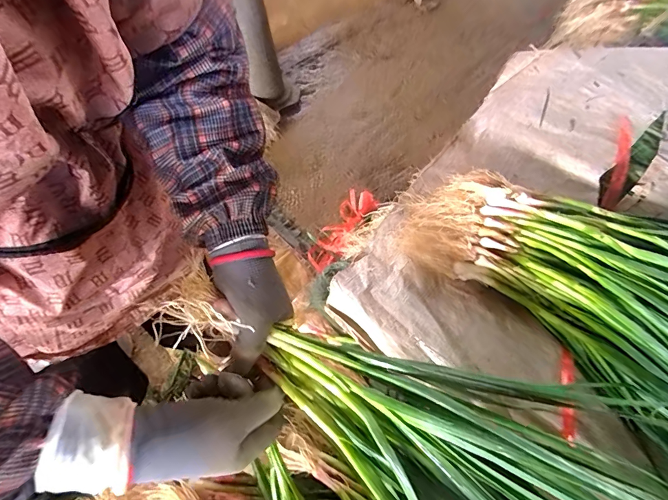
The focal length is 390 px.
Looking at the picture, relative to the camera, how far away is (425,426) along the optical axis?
33.6 centimetres

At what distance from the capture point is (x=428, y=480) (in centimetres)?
34.6

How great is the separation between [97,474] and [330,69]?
2101 millimetres

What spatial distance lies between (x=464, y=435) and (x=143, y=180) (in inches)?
18.07

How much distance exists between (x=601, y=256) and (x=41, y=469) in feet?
1.82

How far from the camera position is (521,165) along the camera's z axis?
2.139 feet

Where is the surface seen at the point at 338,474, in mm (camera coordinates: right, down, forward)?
(5, 248, 428)

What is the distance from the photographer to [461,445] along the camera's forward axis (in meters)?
0.33

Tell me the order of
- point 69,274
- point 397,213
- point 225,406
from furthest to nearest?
1. point 397,213
2. point 69,274
3. point 225,406

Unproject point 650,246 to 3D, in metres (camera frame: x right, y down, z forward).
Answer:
(0.357, -0.004, 0.443)

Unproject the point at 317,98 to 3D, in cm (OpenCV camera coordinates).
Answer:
(-8.0, -73.5, 187.2)

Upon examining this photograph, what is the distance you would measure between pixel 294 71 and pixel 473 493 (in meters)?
2.01

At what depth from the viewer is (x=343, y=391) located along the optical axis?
34.9cm

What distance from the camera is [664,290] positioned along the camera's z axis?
423mm

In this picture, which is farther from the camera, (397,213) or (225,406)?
(397,213)

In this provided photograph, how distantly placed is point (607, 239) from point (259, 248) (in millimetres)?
402

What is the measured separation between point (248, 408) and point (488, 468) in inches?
8.38

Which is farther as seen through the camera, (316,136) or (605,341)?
(316,136)

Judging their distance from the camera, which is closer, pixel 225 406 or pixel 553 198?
pixel 225 406

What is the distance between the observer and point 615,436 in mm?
429

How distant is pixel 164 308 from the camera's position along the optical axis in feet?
1.08

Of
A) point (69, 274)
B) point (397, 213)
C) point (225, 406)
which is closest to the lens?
point (225, 406)

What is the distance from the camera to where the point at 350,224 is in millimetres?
1352
